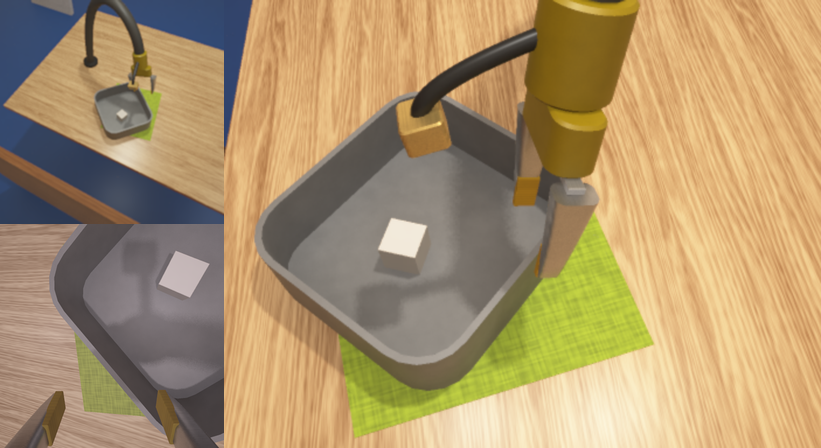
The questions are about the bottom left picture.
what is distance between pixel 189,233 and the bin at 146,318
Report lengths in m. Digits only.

0.124

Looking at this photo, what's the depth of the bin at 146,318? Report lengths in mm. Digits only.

218

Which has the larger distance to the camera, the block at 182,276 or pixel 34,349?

pixel 34,349

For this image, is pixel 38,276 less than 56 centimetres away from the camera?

yes

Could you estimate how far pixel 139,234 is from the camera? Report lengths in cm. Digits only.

20.3

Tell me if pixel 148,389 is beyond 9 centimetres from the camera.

yes

